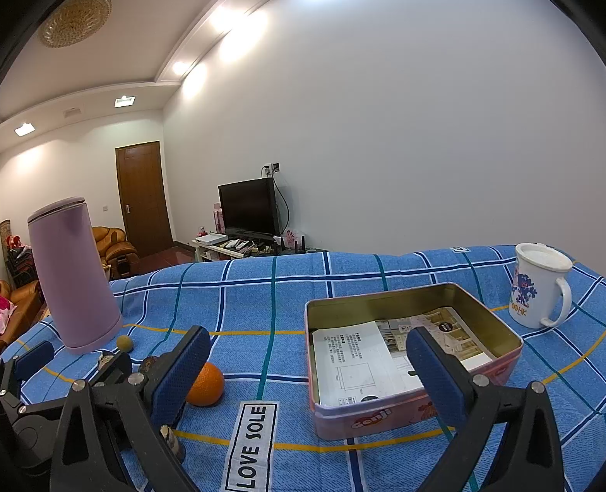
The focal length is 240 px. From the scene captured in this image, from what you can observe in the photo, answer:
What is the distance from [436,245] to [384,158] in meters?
0.57

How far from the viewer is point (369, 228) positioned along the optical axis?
1.41 meters

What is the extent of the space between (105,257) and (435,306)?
144.02 inches

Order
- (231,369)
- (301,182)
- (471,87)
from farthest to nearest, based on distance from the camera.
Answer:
(301,182) > (471,87) > (231,369)

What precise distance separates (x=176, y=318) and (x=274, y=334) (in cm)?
15.7

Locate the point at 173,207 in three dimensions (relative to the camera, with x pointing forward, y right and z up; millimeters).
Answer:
(3765, -2317, 715)

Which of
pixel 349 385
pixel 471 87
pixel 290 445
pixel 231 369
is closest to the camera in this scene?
pixel 290 445

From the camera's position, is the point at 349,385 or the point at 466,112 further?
the point at 466,112

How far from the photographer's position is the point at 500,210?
85.2cm

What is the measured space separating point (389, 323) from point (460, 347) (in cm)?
9.9

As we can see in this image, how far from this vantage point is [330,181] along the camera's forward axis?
1.51 metres

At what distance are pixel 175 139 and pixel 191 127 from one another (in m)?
0.68

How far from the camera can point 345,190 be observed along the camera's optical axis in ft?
4.76

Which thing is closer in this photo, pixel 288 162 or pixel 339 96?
pixel 339 96

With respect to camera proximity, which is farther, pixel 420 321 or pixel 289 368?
pixel 420 321

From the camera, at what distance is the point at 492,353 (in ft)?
0.58

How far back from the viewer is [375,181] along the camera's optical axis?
1.30 meters

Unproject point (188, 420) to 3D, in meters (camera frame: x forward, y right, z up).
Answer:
(0.150, -0.103, -0.152)

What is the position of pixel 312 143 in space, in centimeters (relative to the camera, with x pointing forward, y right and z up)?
(152.0, 6.5, 70.4)

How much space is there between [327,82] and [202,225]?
7.835 feet

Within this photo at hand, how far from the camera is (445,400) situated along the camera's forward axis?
0.200 ft

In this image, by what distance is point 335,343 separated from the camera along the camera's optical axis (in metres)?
0.25

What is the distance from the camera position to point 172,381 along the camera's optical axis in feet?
0.22
